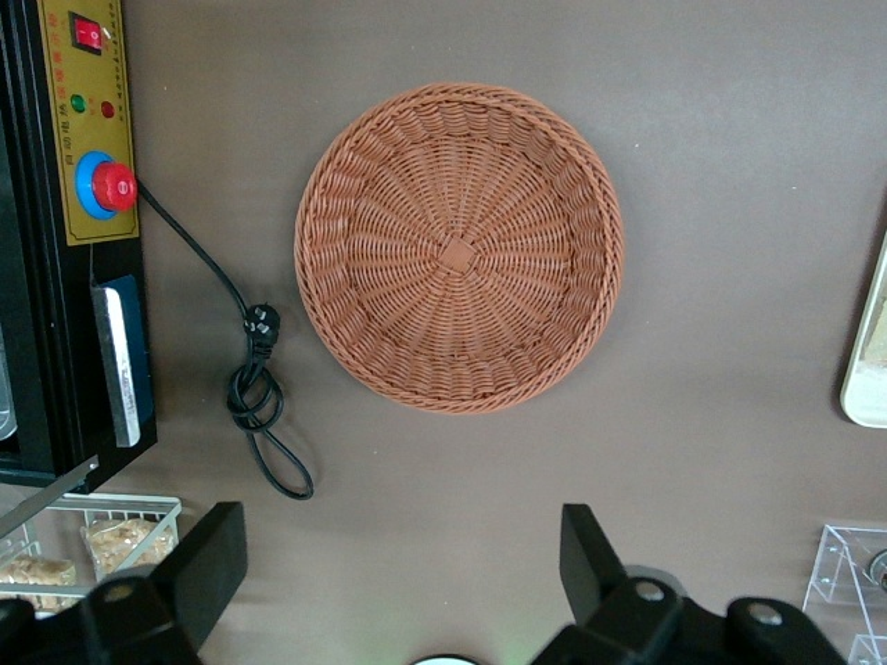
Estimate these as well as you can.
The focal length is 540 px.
[request] Compute the up-down displacement of the round reddish-brown basket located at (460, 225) from the gripper's pointing axis in the end effector's frame. (Unit: cm) No need to be exact. Just the number. Use signs: + is up.
[reply] 10
[request] How far from the camera would you say the round reddish-brown basket is in cm? No need to be exact. Just the number.
[reply] 51
[request] how much to nudge the hand left or right for the round reddish-brown basket
(Unit: cm) No need to be exact. Just the number. Use signs: + is left.
[reply] -3
